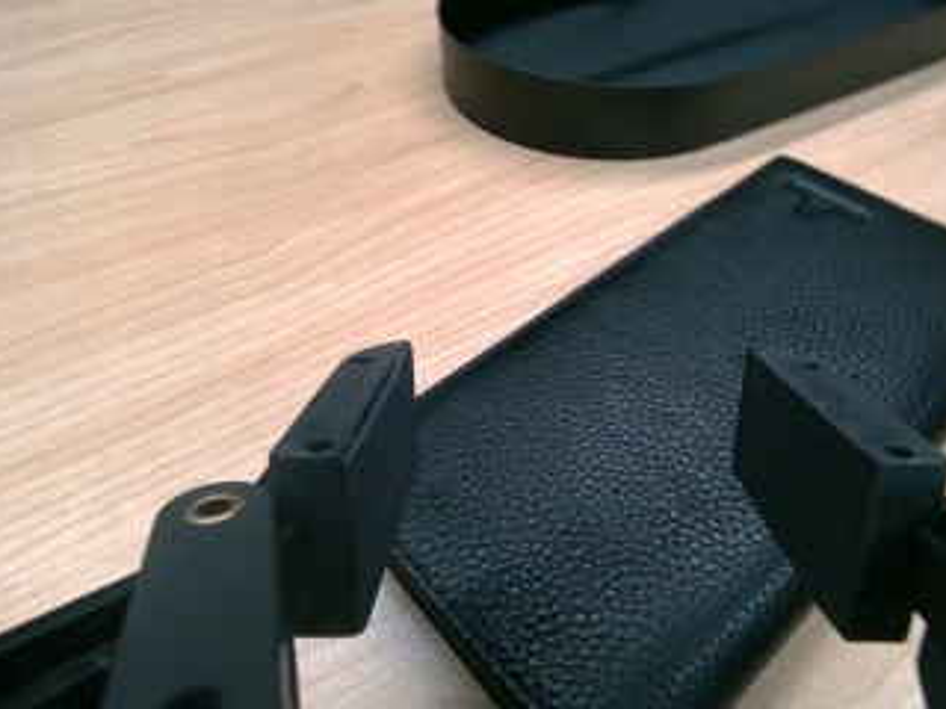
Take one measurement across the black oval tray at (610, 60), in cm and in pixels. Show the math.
True span: about 20.3 cm
Opposite edges: (444, 79), (888, 79)
Span in pixels = 888 - 444 = 444 px
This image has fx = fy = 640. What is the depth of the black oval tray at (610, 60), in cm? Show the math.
Distance from the camera = focal length * true span / span in pixels = 640 * 20.3 / 444 = 29.3 cm
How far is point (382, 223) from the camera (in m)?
0.23
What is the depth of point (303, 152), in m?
0.26
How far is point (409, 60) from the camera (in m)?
0.31
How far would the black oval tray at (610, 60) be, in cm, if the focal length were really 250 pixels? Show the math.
Distance from the camera = focal length * true span / span in pixels = 250 * 20.3 / 444 = 11.4 cm
